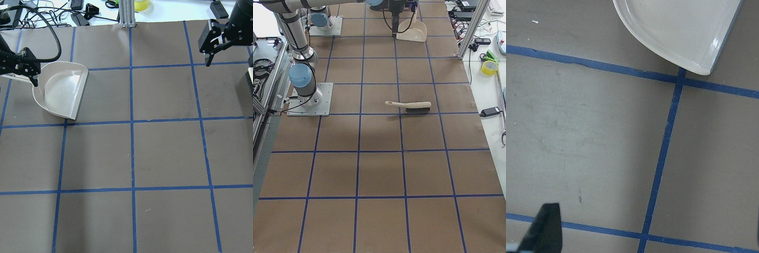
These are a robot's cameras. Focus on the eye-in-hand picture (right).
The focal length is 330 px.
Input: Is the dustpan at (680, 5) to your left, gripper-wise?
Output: No
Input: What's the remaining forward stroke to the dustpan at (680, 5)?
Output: About 27.1 centimeters.
